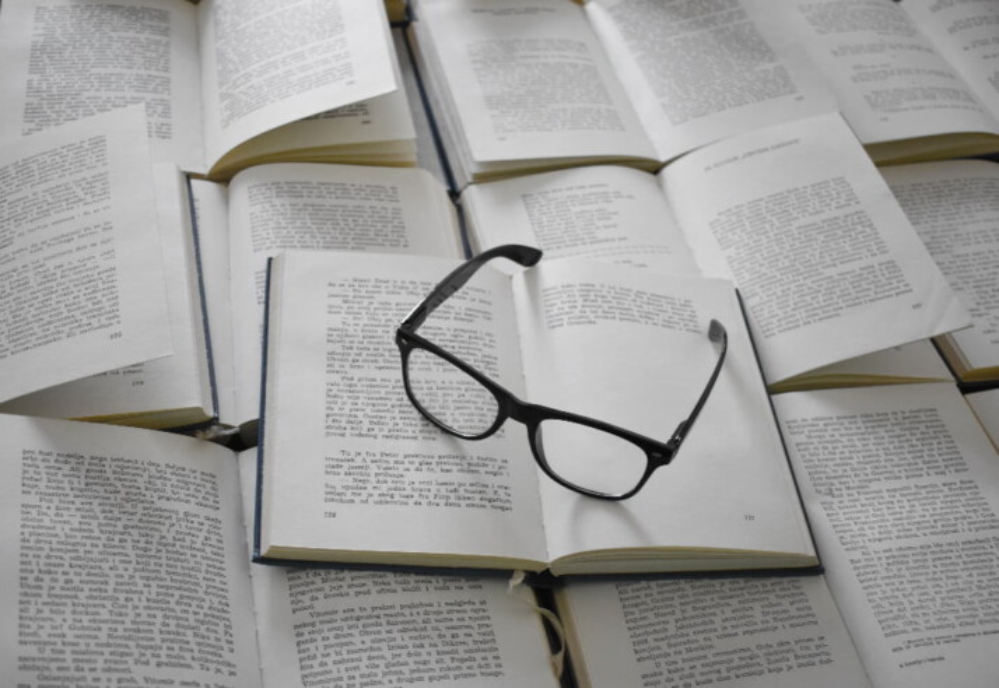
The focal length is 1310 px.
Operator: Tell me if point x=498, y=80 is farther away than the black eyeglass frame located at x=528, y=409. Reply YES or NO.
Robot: YES
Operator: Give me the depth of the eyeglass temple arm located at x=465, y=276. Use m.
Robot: 0.685 m
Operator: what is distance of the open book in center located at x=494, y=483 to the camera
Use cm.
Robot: 63.3 cm
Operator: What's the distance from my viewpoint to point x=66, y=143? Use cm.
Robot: 69.4 cm
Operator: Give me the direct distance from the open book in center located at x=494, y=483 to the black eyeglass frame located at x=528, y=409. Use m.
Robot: 0.041 m
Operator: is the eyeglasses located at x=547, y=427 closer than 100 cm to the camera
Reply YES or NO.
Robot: YES
